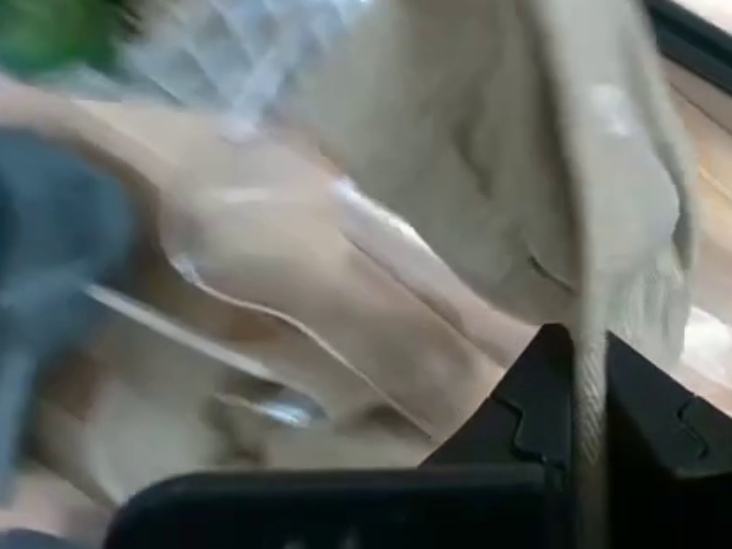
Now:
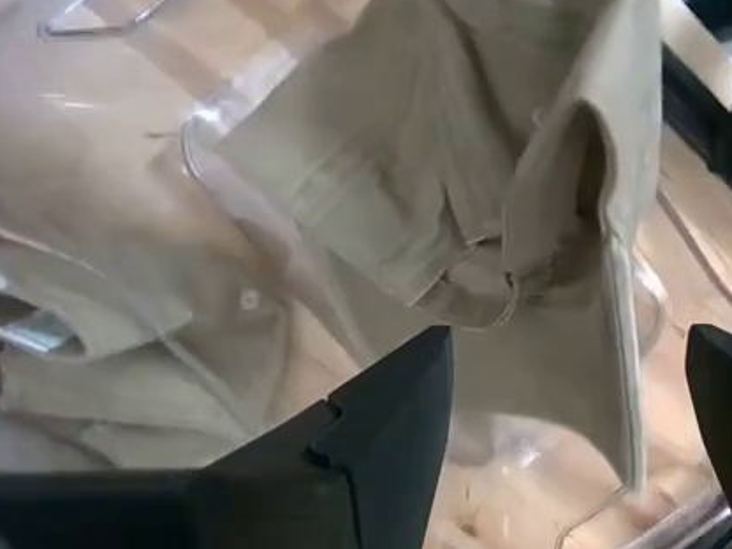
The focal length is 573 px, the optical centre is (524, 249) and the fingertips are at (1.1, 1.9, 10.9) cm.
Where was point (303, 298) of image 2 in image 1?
[489, 350]
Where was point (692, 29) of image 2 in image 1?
out of view
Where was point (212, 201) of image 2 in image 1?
[393, 277]
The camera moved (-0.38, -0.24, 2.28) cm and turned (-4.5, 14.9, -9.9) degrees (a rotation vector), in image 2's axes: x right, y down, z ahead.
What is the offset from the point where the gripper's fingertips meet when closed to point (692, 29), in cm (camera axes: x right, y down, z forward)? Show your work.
Match in image 1: out of view, so can't triangulate
Depth by eye ~ 26.0 cm
Right of the camera = (x - centre x) * depth / focal length = (692 - 524) * 26.0 / 573 = 7.6 cm
Down from the camera = (y - centre y) * depth / focal length = (29 - 249) * 26.0 / 573 = -10.0 cm
From the fingertips = (right, down, depth) - fingertips = (7.6, -10.0, 26.0) - (1.1, 1.9, 10.9) = (6.5, -11.9, 15.1) cm
Would the fingertips close on that exact spot? no
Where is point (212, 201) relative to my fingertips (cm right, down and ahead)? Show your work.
Match in image 1: (393, 277)
Lens distortion: small, but the shift is too small to rely on once the turn is undone
Depth by eye ~ 24.9 cm
Right of the camera = (x - centre x) * depth / focal length = (212 - 524) * 24.9 / 573 = -13.6 cm
Down from the camera = (y - centre y) * depth / focal length = (201 - 249) * 24.9 / 573 = -2.1 cm
From the fingertips = (right, down, depth) - fingertips = (-13.6, -2.1, 24.9) - (1.1, 1.9, 10.9) = (-14.7, -4.0, 14.0) cm
Would the fingertips close on that exact spot? no
